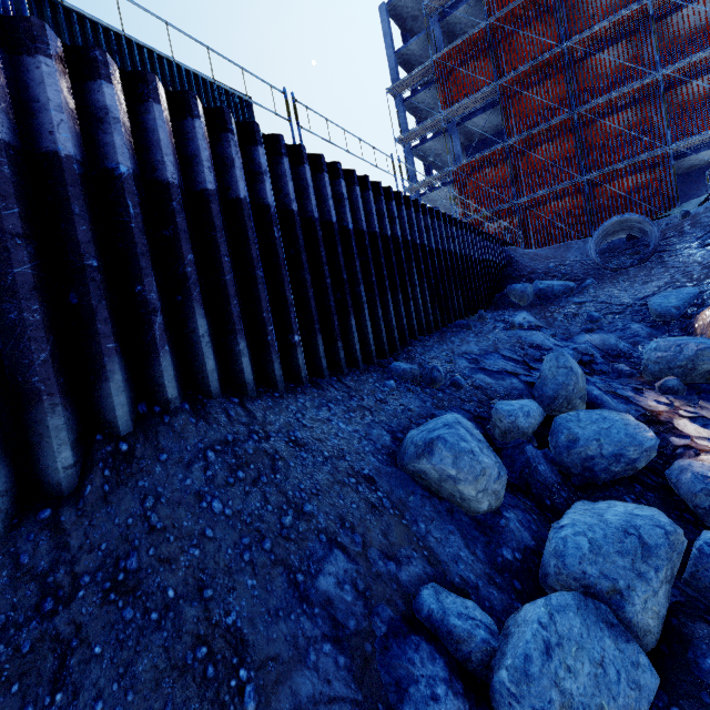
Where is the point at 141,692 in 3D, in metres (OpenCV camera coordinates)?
(-1.37, 2.16, 2.27)

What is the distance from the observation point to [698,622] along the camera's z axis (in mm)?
3135

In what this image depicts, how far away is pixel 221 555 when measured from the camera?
297 cm

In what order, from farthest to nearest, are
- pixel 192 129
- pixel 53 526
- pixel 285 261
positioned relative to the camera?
pixel 285 261, pixel 192 129, pixel 53 526

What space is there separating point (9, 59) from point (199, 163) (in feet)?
5.68

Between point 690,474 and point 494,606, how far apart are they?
10.9 feet

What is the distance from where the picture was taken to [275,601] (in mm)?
2830

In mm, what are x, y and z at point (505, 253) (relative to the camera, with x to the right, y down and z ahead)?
(7218, -4874, 17047)

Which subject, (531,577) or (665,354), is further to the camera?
(665,354)

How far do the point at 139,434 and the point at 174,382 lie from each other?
2.07 feet

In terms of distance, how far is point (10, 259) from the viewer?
2.93m

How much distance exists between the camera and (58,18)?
7922 mm

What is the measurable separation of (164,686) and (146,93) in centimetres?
553

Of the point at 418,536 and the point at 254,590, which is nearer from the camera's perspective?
the point at 254,590

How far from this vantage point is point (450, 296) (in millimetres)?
10938

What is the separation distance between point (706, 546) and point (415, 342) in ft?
18.9

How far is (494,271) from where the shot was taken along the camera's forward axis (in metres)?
15.3

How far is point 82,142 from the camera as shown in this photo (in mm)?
3564

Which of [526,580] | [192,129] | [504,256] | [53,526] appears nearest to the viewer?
[53,526]

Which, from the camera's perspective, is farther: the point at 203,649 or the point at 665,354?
the point at 665,354

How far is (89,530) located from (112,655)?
36.7 inches

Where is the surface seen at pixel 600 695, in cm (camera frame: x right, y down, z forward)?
(175, 242, 253)

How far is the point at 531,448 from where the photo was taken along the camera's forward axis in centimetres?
505
